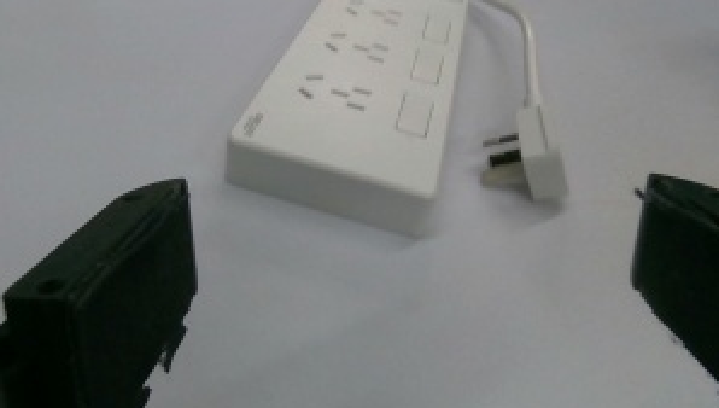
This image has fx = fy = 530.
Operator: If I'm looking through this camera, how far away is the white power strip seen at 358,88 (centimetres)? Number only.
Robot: 24.3
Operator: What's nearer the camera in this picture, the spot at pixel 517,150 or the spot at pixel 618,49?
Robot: spot at pixel 517,150
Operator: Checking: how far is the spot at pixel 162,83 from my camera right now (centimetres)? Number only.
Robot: 25.9
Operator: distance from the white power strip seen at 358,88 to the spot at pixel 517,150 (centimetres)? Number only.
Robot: 8.3
